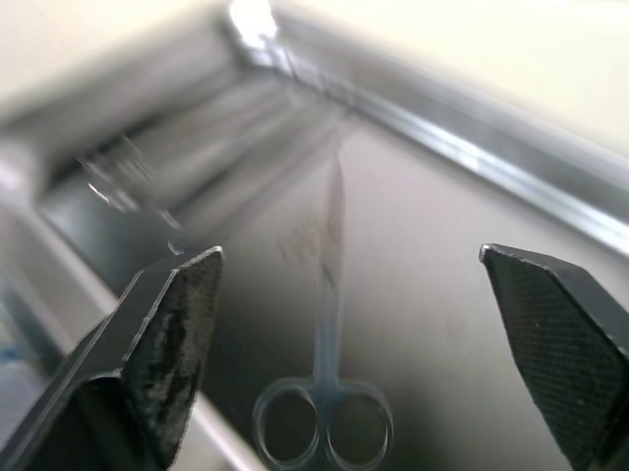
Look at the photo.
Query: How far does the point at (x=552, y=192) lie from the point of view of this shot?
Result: 0.178 m or so.
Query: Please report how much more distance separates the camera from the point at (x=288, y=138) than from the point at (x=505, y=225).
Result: 0.056 m more distance.
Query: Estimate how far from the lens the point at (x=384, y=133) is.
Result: Depth: 0.216 m.
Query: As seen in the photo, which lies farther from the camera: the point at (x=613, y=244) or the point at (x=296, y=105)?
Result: The point at (x=296, y=105), it's more distant.
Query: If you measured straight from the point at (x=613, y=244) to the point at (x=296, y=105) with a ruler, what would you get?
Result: My estimate is 0.180 m.
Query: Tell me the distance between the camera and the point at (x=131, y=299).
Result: That's 0.067 m.
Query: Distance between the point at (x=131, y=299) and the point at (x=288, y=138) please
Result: They're about 0.175 m apart.
